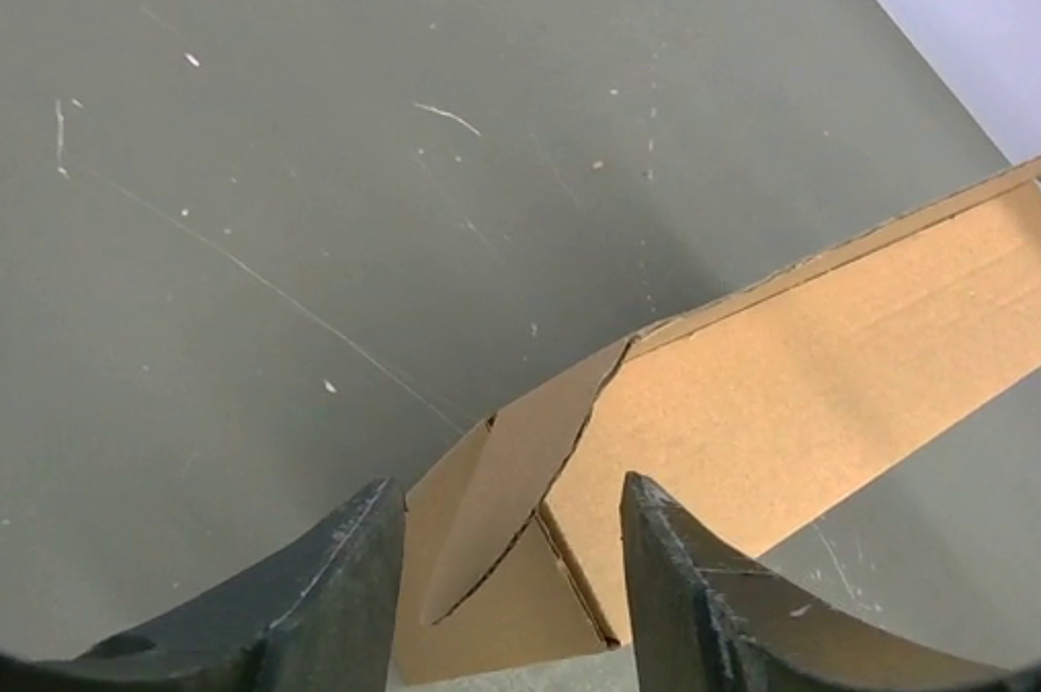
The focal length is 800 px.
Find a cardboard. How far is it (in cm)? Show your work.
Location: (765, 402)
Opposite edges: (715, 302), (842, 498)
Span in pixels = √((842 − 715)² + (498 − 302)²) = 234 px
Real span ≈ 6.5 cm
Depth = focal length × real span ÷ span in pixels = 800 × 6.5 ÷ 234 = 22.2 cm
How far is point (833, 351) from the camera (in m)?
0.239
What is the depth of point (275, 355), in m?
0.365
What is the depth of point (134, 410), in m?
0.334
